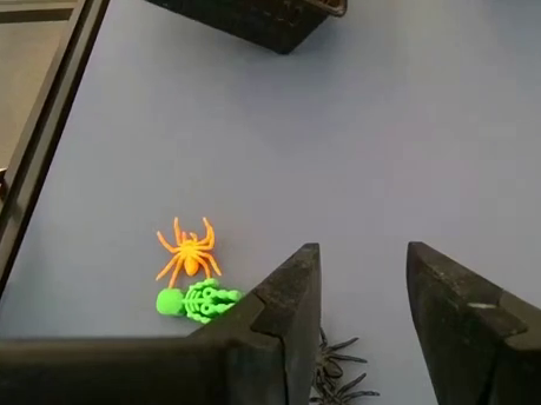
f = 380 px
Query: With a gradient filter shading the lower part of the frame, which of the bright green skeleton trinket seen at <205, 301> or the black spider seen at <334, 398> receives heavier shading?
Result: the black spider
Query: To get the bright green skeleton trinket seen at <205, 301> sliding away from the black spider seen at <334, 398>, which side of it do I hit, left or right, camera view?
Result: right
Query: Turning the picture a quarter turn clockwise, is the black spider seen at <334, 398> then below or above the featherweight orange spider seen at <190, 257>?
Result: below
